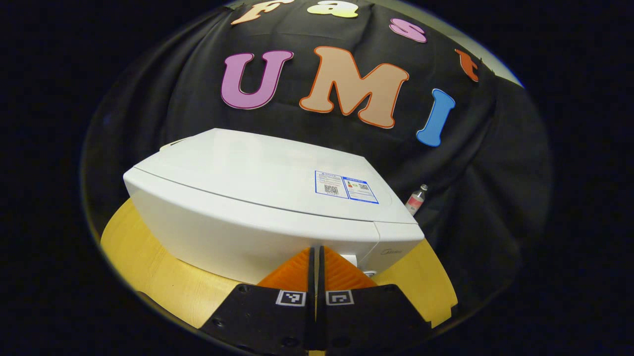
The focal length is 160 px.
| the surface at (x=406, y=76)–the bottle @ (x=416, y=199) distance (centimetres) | 52.5 |
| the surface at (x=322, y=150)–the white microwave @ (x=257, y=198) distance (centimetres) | 21.3 |
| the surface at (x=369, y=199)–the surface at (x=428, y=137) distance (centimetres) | 55.0 |
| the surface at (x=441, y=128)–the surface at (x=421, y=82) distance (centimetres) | 23.0 |
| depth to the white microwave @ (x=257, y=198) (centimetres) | 13.8 |
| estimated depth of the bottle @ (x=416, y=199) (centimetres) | 47.6 |
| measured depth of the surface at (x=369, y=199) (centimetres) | 18.6 |
